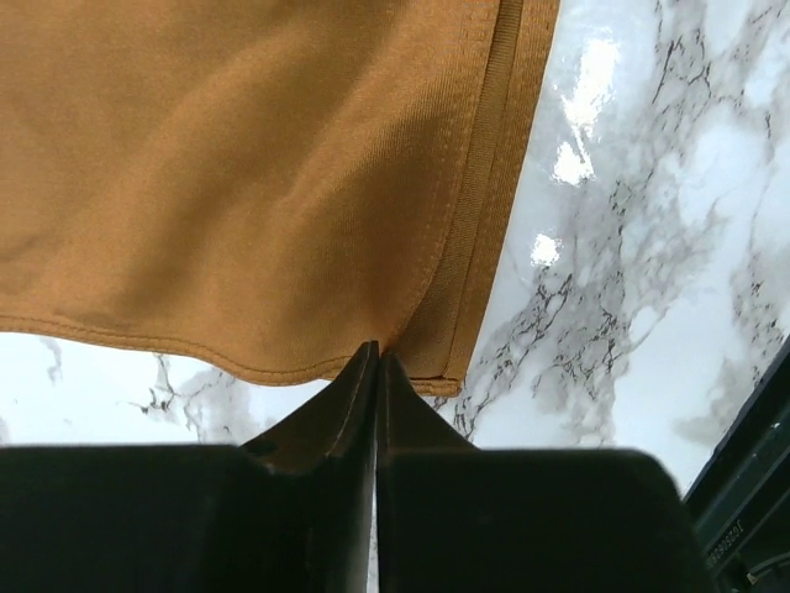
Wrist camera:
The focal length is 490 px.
If the hand keeps moving straight where it points, how far until the fingertips are level with the cloth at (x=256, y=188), in centimetres? A rough figure will do. Use a full sentence.
The forward offset of the cloth from the gripper's fingertips along the gripper's axis is 3 centimeters.
Looking at this frame, should the TCP go left to align with the cloth? (Y/N)
Y
